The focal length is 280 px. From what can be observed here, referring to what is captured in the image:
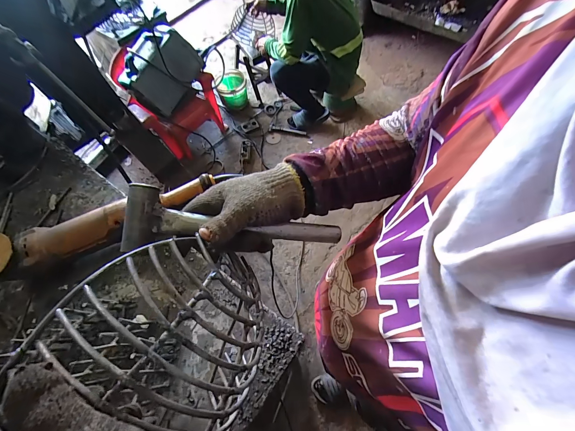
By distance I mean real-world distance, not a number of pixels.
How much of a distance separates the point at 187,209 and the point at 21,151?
53.3 centimetres

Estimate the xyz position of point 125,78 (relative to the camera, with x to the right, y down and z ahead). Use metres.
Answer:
(-0.760, -0.642, 1.319)

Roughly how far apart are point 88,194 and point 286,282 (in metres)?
0.944

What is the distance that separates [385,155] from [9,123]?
735 mm

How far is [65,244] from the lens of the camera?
17.20 inches

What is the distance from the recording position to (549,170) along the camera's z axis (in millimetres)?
157

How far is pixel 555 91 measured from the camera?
159mm

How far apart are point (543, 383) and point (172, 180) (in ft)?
5.622

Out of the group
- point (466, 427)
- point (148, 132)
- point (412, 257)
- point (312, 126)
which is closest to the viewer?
point (466, 427)

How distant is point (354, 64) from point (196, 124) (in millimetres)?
940

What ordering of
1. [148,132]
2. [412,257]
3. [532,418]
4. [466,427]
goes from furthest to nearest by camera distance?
[148,132] > [412,257] > [466,427] > [532,418]

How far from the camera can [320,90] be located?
1591 millimetres

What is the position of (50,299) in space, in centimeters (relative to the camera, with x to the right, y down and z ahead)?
(-39.4, 13.9, 46.7)

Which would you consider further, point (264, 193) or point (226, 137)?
point (226, 137)

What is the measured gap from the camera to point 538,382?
0.142 metres

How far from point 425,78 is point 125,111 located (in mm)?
1772

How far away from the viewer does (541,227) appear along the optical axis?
146 mm

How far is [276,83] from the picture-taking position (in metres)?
1.397

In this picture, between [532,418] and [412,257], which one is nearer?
[532,418]

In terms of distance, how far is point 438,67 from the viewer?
1817mm

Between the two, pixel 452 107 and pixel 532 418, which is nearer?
pixel 532 418

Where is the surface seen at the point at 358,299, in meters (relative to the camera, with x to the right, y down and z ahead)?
(0.076, 0.089, 0.299)

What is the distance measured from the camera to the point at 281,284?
1.331 m
